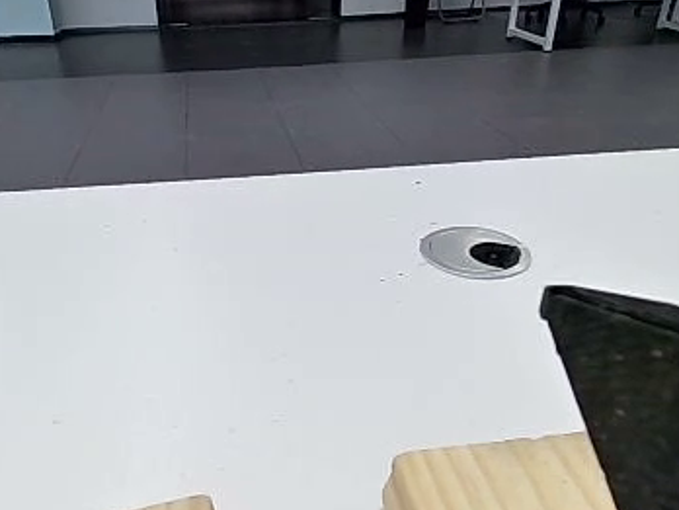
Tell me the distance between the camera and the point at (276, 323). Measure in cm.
29.9
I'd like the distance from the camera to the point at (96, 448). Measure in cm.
21.9
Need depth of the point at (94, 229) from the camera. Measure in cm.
38.7
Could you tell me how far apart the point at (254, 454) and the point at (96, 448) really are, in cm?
6.2
